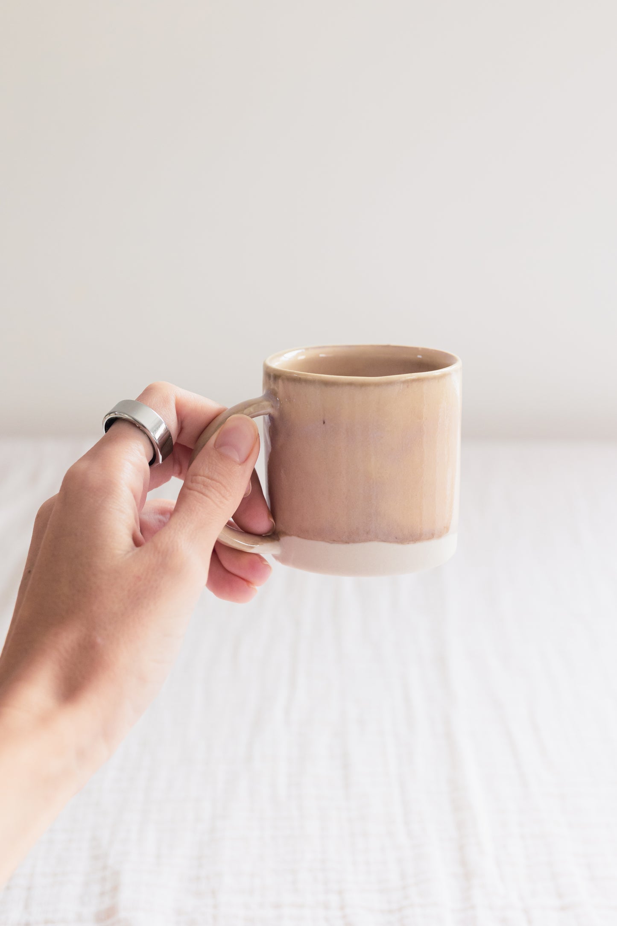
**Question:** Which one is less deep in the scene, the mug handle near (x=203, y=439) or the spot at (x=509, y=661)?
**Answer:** Weighing the mug handle near (x=203, y=439) against the spot at (x=509, y=661) for camera distance, the nearer is the mug handle near (x=203, y=439).

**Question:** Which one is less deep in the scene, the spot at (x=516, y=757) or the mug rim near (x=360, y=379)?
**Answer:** Weighing the spot at (x=516, y=757) against the mug rim near (x=360, y=379) for camera distance, the nearer is the mug rim near (x=360, y=379).

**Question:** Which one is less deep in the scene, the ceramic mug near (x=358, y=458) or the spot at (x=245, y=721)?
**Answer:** Weighing the ceramic mug near (x=358, y=458) against the spot at (x=245, y=721) for camera distance, the nearer is the ceramic mug near (x=358, y=458).

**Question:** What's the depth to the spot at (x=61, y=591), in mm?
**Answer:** From where the picture was taken, the spot at (x=61, y=591) is about 384 mm away.

